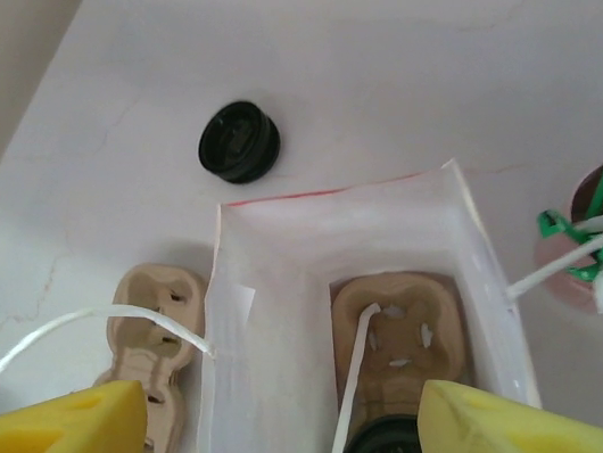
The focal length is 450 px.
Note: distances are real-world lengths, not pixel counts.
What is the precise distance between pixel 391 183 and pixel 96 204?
19.38 inches

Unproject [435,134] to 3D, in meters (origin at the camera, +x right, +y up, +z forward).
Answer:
(0.139, 0.096, 0.480)

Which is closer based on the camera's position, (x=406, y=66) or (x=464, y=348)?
(x=464, y=348)

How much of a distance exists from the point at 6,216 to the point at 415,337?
1.915ft

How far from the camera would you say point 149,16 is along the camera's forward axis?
2.181ft

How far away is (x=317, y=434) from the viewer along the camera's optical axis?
1.073 ft

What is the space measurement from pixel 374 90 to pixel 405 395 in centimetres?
32.9

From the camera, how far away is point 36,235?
594 mm

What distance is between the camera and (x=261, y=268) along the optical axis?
26.0cm

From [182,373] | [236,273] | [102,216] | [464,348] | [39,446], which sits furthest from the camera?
[102,216]

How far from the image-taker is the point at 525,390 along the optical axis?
0.562ft

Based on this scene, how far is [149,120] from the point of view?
0.599 m

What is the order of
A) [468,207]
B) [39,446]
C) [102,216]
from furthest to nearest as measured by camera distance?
1. [102,216]
2. [468,207]
3. [39,446]

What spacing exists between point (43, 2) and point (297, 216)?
2.414ft

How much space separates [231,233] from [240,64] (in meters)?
0.420

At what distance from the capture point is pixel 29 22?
0.705 m

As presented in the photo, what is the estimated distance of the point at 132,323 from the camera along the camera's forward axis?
1.520 feet

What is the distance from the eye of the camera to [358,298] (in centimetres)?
40.5

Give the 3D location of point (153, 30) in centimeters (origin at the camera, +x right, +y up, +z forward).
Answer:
(-21.9, 28.8, 65.3)

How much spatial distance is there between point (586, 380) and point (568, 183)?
176mm

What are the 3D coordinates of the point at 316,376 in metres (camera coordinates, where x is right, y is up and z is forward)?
(0.012, -0.117, 0.345)

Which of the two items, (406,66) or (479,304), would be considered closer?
(479,304)

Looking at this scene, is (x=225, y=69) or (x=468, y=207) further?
(x=225, y=69)
